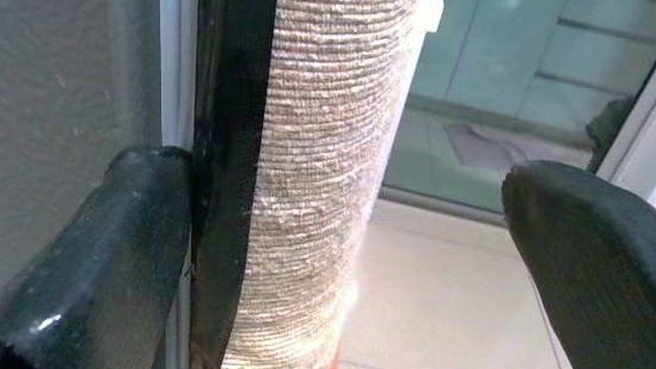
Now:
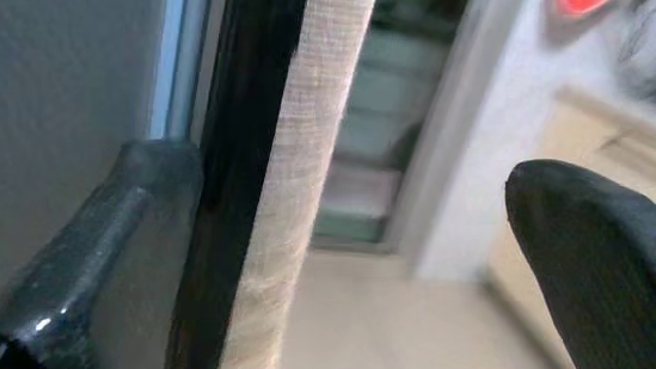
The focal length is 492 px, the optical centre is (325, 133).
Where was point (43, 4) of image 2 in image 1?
out of view
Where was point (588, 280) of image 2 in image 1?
on the gripper
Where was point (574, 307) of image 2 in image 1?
on the gripper
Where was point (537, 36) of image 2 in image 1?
out of view
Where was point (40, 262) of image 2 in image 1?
on the gripper
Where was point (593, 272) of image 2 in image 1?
on the gripper
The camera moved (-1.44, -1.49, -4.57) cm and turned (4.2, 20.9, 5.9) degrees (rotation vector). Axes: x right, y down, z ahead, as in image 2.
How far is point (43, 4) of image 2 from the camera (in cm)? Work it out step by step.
Match in image 1: out of view, so can't triangulate
Depth by eye: about 8.9 cm
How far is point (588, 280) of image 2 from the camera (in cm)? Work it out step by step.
Match in image 1: it moves with the camera, so can't triangulate
Depth by eye: about 7.4 cm
